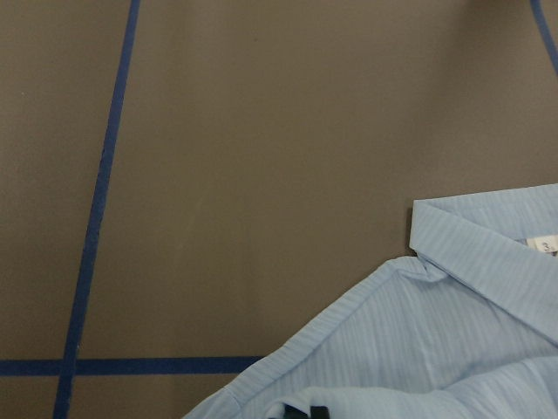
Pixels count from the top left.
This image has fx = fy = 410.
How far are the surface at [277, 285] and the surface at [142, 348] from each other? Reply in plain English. roughly 100 mm
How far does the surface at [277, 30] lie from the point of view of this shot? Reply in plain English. Approximately 387 mm.
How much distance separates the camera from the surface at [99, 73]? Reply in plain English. The camera is 366 mm from the surface at [99, 73].
